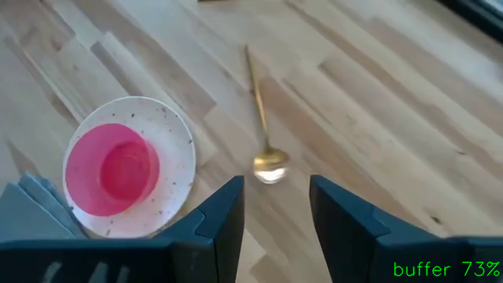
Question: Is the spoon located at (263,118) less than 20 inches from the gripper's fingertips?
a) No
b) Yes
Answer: b) Yes

